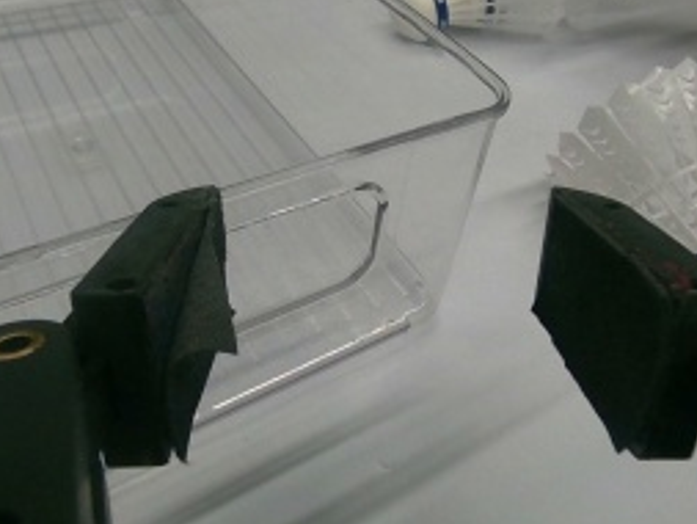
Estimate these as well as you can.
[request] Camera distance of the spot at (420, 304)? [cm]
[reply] 18.9cm
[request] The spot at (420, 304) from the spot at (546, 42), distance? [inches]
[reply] 8.2in
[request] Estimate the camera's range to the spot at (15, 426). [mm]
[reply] 62mm
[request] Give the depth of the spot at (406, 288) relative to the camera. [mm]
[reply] 181mm
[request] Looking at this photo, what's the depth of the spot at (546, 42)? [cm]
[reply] 32.4cm
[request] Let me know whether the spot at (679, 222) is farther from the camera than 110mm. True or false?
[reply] True
